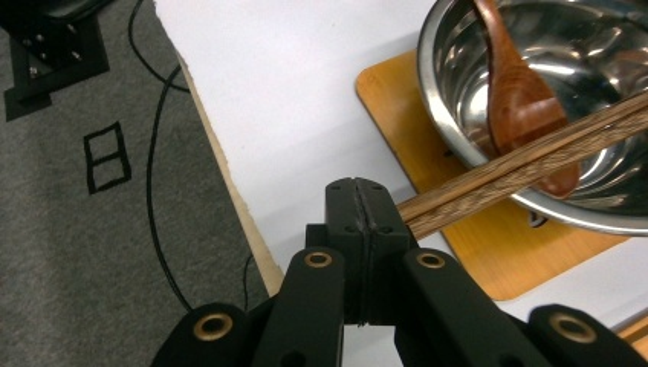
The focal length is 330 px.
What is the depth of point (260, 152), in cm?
18.3
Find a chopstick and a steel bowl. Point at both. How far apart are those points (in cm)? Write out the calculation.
Chopstick: at (498, 179), depth ≈ 11.0 cm
Steel bowl: at (579, 37), depth ≈ 16.9 cm
Offset in the image plane ≈ 10.4 cm
Depth offset = 16.9 − 11.0 = 5.9 cm
Distance = √(offset in the image plane² + depth offset²) = √(10.4² + 5.9²) = 12.0 cm
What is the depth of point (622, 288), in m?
0.15
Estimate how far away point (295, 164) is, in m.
0.18
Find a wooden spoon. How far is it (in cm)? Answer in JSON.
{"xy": [524, 110], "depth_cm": 15.0}
